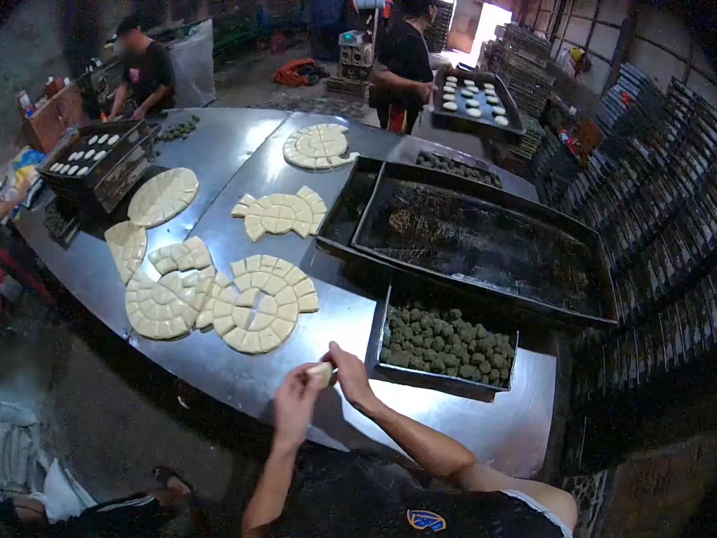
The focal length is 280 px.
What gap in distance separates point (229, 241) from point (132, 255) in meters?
0.363

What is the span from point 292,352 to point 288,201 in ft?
1.563

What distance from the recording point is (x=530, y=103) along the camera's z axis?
7.764 feet

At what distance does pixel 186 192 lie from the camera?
0.860 m

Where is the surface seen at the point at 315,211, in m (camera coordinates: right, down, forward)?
(-0.129, -0.178, 0.826)

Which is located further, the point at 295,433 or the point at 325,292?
the point at 325,292

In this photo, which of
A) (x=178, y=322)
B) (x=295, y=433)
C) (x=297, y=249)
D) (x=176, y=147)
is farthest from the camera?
(x=176, y=147)

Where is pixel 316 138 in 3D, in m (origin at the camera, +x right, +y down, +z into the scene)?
(-0.168, -0.544, 1.046)

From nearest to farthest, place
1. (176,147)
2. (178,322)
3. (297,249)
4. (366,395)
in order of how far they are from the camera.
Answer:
1. (366,395)
2. (178,322)
3. (297,249)
4. (176,147)

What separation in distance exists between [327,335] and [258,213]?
430mm

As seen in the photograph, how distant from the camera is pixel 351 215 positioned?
2.329 ft

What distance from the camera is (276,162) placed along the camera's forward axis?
957 millimetres

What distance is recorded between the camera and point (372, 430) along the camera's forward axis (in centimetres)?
54.2

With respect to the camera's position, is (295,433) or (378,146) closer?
(295,433)

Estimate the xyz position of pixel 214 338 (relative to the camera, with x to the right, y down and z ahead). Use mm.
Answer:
(-351, 170, 593)

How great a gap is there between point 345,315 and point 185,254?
505 mm

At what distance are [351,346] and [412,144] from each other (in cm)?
90.1

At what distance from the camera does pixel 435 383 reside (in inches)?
22.25

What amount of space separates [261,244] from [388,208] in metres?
0.376

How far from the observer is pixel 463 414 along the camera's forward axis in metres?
0.553

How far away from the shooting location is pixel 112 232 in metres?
0.720

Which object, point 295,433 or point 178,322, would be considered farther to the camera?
point 178,322

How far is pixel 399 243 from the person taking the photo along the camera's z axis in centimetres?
70.4
